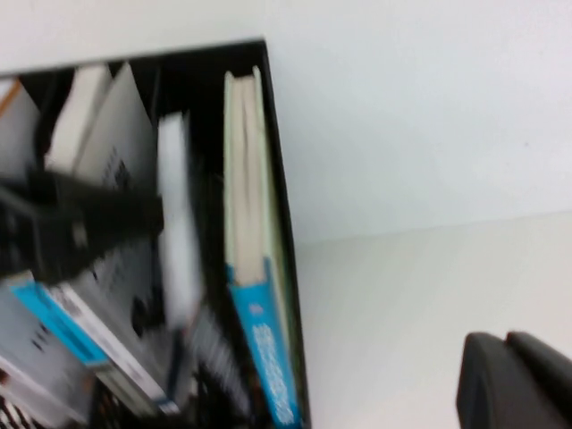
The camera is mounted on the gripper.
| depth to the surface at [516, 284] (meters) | 0.565 |
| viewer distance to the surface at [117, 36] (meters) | 0.420 |
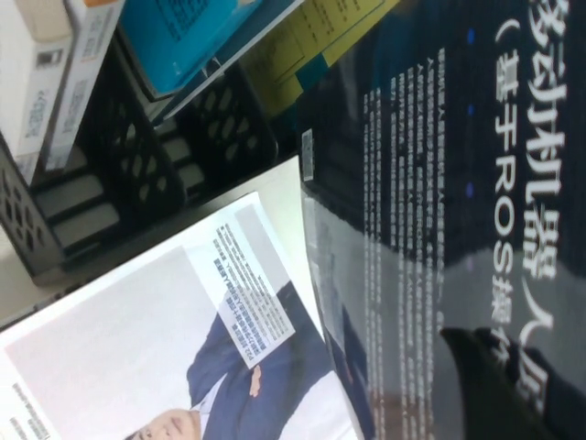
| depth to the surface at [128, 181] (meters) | 0.405 |
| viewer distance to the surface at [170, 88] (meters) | 0.309 |
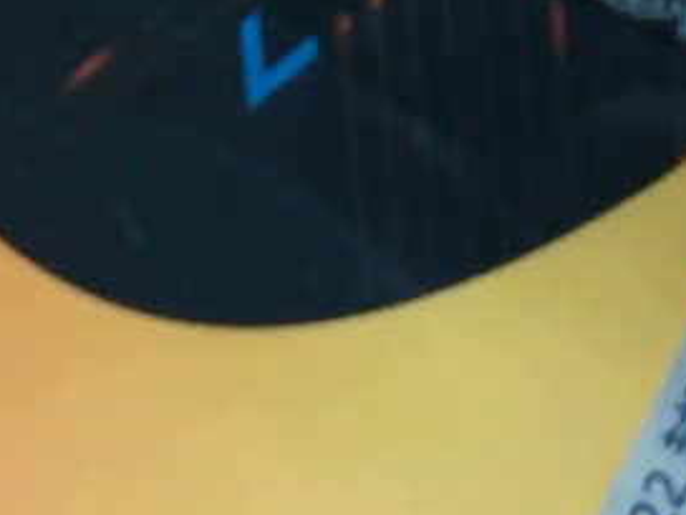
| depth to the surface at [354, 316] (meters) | 0.137 |
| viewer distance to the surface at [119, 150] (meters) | 0.137 |
